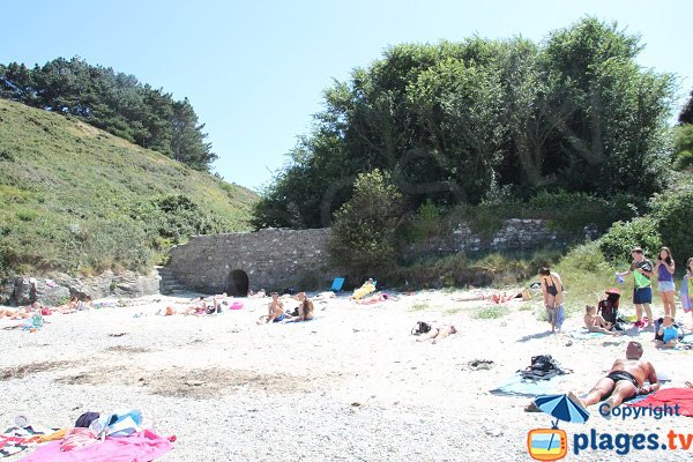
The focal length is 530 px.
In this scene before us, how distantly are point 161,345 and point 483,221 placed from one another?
1249cm

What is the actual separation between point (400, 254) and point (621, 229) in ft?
25.4

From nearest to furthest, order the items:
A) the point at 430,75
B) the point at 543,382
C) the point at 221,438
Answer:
the point at 221,438, the point at 543,382, the point at 430,75

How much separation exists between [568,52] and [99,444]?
75.5 feet

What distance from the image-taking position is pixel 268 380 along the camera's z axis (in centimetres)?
815

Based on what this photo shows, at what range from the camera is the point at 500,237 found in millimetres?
19688

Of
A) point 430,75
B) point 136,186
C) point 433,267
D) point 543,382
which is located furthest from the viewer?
point 136,186

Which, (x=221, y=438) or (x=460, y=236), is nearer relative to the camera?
(x=221, y=438)

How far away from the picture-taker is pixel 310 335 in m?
12.2

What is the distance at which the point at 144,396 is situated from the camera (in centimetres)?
751

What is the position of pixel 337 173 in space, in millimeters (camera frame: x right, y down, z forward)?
(-391, -2584, 24156)

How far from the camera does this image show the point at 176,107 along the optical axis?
222 ft

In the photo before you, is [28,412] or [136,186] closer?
[28,412]

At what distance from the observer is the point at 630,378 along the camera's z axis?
6.02 meters

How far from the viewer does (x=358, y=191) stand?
20984 mm

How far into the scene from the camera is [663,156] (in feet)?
67.6

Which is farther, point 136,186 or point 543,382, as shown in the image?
point 136,186

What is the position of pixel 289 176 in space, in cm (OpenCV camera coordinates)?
(-272, -261, 2545)

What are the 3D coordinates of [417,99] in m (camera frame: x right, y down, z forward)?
(2.99, -5.53, 22.53)

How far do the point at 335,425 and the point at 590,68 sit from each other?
67.4 feet

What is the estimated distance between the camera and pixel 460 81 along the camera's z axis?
22.5 meters

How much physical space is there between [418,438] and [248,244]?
1819 cm

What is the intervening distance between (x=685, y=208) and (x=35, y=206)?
29.0 m
